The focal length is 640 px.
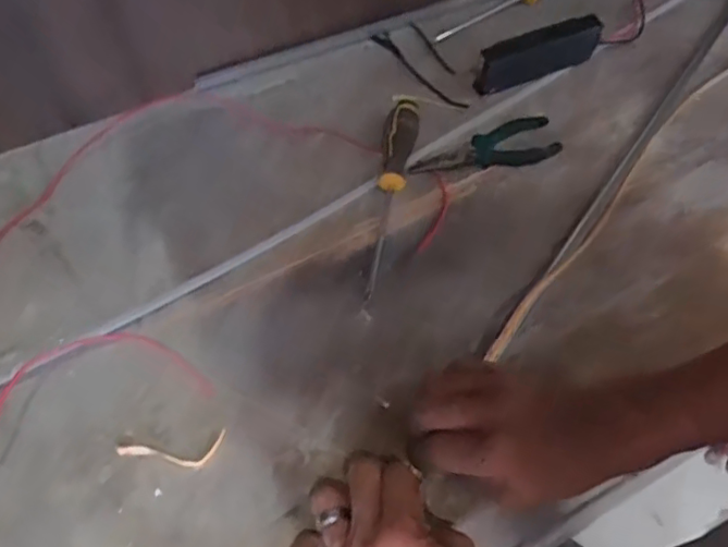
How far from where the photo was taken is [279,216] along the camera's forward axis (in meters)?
0.617

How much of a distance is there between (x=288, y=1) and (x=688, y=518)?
4.049ft

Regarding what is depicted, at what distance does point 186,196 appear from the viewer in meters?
0.621

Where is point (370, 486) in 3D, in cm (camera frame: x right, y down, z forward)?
(0.4, 13.4, 40.0)

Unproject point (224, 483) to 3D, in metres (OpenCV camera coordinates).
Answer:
(-0.102, 0.153, 0.466)

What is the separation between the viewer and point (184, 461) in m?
0.473

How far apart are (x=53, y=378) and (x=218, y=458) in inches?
5.99

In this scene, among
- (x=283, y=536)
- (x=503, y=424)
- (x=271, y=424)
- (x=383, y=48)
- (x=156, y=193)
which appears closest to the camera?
(x=503, y=424)

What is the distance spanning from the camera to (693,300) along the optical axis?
550 mm

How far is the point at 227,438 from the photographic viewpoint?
0.484 metres

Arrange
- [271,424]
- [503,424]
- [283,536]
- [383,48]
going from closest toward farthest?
[503,424]
[283,536]
[271,424]
[383,48]

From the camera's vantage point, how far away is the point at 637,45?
74.0 centimetres

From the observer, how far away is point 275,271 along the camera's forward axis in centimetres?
56.6

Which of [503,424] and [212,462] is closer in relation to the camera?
[503,424]

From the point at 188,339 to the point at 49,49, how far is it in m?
0.324

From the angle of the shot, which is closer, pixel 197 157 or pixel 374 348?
pixel 374 348

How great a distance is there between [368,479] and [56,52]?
50.3 cm

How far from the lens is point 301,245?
1.916 ft

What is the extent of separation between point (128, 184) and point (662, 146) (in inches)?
21.25

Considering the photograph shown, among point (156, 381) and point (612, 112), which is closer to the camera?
point (156, 381)

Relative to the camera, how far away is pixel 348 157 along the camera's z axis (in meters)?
0.661

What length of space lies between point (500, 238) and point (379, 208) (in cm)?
11.8

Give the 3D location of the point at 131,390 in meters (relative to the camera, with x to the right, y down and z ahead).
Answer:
(-0.186, 0.093, 0.508)
